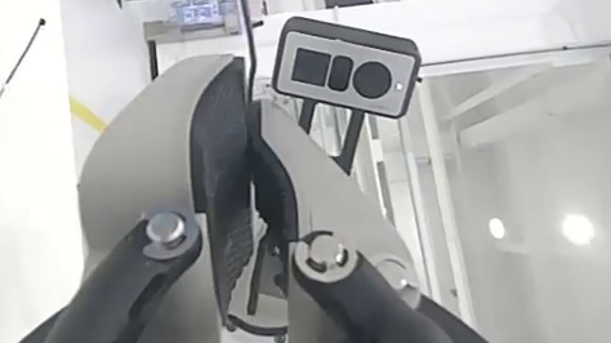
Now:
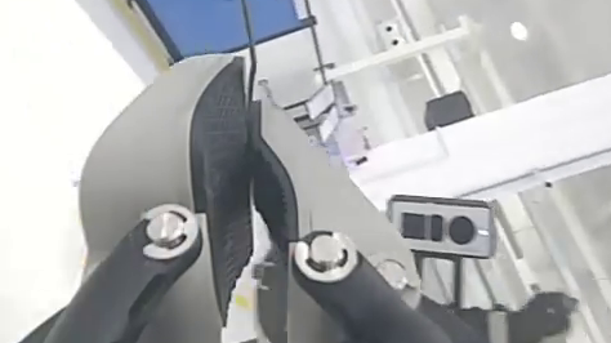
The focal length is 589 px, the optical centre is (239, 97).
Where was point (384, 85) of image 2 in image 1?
out of view
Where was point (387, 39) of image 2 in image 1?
out of view
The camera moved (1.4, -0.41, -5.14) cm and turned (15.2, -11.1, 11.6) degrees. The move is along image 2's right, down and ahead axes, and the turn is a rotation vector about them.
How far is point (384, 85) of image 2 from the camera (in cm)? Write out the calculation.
In image 1: out of view, so can't triangulate
Depth by eye ≈ 564.8 cm
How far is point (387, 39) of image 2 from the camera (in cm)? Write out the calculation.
In image 1: out of view, so can't triangulate
Depth by eye ≈ 571.2 cm
